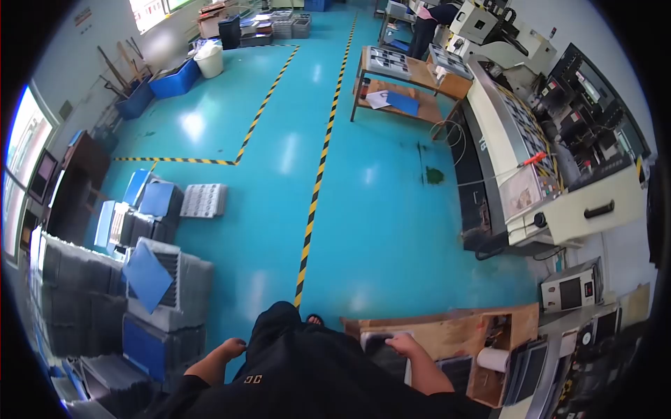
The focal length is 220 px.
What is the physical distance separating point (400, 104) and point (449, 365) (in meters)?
1.890

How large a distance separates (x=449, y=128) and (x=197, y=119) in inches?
97.66

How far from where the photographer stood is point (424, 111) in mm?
1749

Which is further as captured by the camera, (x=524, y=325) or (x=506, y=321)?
(x=506, y=321)

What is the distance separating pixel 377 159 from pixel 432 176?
1.676 ft

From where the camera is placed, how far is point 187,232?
1244 mm

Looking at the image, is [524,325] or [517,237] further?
[517,237]

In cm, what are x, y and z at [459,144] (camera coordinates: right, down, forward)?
(111.4, -60.6, 164.7)

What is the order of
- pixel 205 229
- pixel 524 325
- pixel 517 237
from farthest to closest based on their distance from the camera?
pixel 205 229 > pixel 517 237 > pixel 524 325

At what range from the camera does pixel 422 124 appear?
1831 millimetres

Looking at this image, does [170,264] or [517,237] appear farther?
[517,237]

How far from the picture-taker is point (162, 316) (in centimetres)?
65.7

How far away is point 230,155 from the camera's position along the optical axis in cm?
156.7

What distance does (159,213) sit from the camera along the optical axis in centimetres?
106.8

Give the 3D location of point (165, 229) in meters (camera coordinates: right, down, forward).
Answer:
(-1.135, 0.121, 1.113)

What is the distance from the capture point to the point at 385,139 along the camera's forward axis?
181.1 centimetres

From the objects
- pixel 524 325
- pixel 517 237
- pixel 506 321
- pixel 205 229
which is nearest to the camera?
pixel 524 325

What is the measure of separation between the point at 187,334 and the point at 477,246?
1840 millimetres

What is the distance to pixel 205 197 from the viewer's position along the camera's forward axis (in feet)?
4.270

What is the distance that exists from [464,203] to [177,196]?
2144 millimetres

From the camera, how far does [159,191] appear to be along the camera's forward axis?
3.600 ft

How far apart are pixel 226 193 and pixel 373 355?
4.492 feet

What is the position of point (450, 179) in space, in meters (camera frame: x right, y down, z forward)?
(1.023, -0.283, 1.716)
